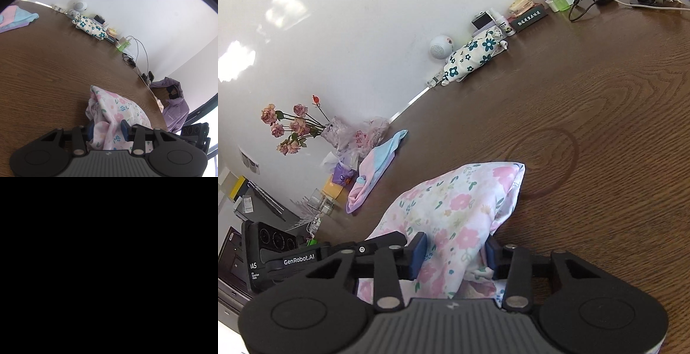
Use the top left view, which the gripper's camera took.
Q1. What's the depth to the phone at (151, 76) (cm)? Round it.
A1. I'd say 61cm.

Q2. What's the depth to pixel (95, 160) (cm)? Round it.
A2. I'd say 5cm.

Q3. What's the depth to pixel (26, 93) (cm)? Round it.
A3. I'd say 11cm.

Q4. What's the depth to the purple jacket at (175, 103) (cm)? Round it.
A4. I'd say 77cm.

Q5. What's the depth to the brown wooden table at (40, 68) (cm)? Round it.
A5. I'd say 15cm.

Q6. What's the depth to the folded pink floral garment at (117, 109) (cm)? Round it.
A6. I'd say 16cm.

